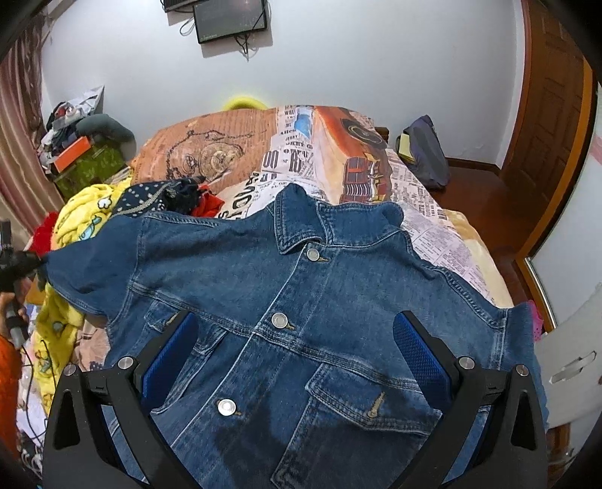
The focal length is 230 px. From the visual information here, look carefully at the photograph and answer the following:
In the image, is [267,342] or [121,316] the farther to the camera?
[121,316]

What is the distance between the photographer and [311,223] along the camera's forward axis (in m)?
0.32

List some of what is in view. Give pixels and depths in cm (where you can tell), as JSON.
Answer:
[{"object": "dark bag", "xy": [425, 151], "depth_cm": 118.0}, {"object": "wooden door", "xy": [546, 113]}, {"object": "blue denim jacket", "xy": [301, 301], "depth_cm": 24.2}, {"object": "newspaper-print bedspread", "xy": [301, 158], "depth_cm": 51.0}]

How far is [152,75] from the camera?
3.102ft

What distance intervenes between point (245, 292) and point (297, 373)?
11.0 cm

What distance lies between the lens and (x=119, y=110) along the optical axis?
1.06m

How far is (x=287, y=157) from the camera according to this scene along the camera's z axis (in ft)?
1.65

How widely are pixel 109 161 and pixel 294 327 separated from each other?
5.728ft

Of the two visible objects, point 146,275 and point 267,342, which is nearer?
point 267,342

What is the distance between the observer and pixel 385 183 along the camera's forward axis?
0.47 meters

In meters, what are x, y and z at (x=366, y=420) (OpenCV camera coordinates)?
(0.061, 0.144, 0.149)

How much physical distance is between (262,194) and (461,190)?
151.7 centimetres

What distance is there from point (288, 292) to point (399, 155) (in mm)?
1391

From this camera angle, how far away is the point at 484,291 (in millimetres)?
234

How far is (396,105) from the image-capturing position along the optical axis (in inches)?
46.63

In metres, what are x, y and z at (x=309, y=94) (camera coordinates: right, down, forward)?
(0.092, -0.942, 1.173)

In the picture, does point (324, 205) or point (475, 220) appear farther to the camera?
point (475, 220)

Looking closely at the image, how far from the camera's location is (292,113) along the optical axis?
2.121 ft
